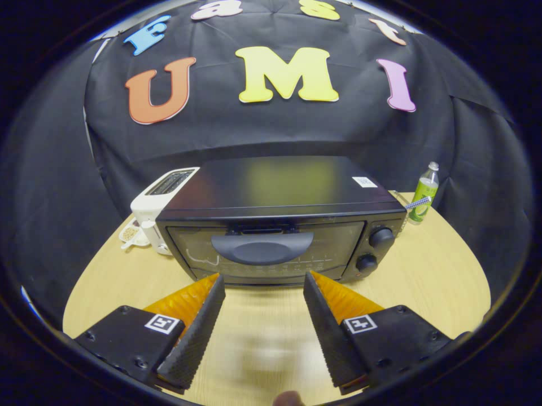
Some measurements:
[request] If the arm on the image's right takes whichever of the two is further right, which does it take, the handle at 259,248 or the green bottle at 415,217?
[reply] the green bottle
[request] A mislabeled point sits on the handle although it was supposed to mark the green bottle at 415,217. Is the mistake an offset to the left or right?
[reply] left
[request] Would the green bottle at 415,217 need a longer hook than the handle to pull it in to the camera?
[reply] yes
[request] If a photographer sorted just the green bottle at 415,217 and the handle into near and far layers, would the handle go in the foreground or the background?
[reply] the foreground
